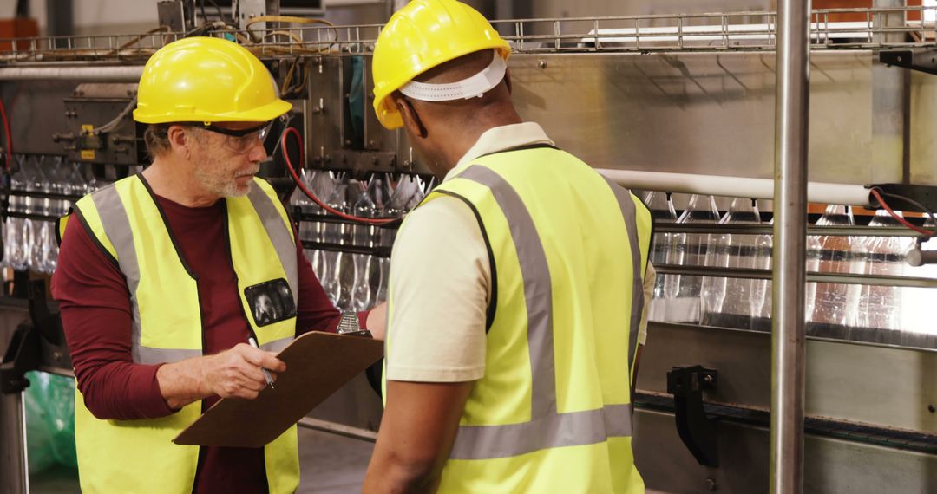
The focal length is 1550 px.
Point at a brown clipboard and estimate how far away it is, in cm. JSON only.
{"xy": [289, 391], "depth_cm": 261.3}
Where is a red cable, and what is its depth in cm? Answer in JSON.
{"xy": [313, 195], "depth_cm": 322.7}
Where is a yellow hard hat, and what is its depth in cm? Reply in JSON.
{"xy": [206, 85], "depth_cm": 272.3}
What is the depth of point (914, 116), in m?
2.60
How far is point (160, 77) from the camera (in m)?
2.75
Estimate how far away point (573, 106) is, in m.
2.90
